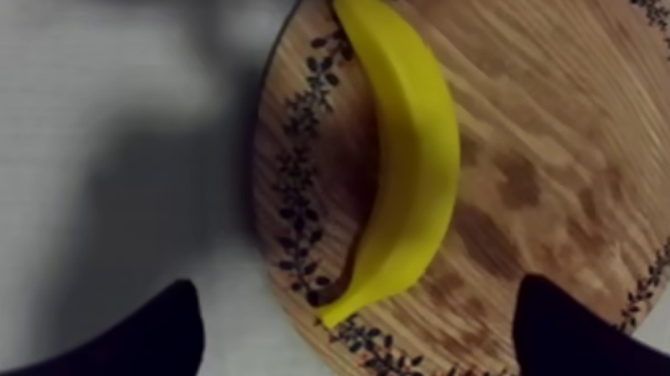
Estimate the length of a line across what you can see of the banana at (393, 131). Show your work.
Real size ≈ 12.3 cm
Opposite edges: (386, 297), (399, 16)
Size in pixels = √((399 - 386)² + (297 - 16)²) = 281 px
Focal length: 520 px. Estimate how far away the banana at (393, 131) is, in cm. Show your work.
Distance from the camera = focal length · real size / size in pixels = 520 · 12.3 / 281 = 22.8 cm
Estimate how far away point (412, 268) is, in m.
0.228
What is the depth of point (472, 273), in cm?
27.3
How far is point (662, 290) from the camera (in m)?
0.320
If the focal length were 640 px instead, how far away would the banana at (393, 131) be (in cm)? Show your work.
Distance from the camera = focal length · real size / size in pixels = 640 · 12.3 / 281 = 28.0 cm
